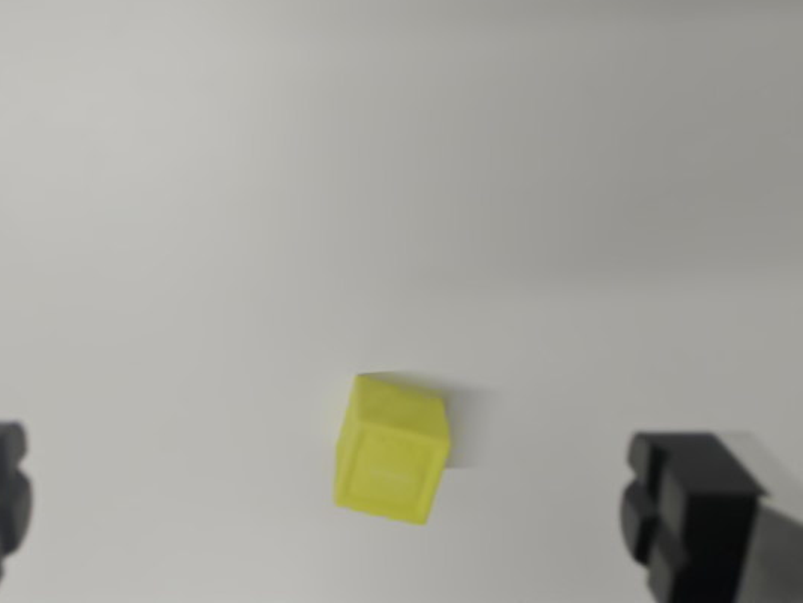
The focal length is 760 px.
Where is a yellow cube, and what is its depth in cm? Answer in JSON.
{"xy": [393, 444], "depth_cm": 42.0}
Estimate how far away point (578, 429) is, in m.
0.47
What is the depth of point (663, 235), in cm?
43.4
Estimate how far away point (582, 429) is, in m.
0.47
